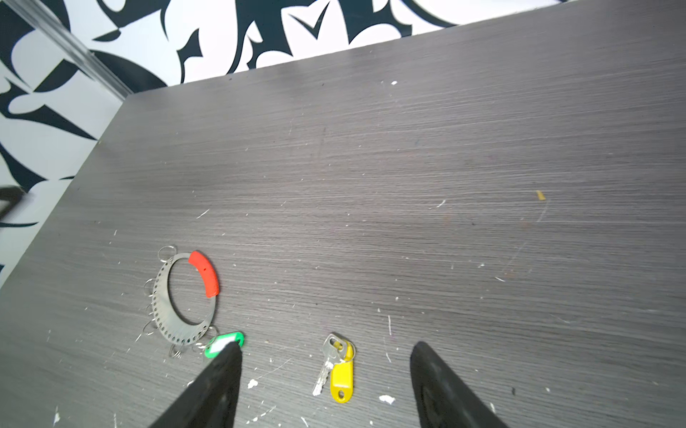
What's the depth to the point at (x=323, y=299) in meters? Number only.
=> 0.266
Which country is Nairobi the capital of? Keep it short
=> Kenya
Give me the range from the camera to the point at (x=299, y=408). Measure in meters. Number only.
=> 0.228
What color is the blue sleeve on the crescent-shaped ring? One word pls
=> Red
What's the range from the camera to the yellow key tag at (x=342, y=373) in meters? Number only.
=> 0.226
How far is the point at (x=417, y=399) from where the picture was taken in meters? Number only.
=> 0.091
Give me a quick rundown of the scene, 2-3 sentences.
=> A wrist or gripper camera looks down at a dark wood-grain surface scattered with small light scraps. A grey crescent-shaped ring with small wire loops sits on the left, and a key with a plastic tag lies near the bottom between two dark gripper fingers. A bold black-and-white pattern runs along the top and left edges.
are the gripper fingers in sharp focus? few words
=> No, they're blurry
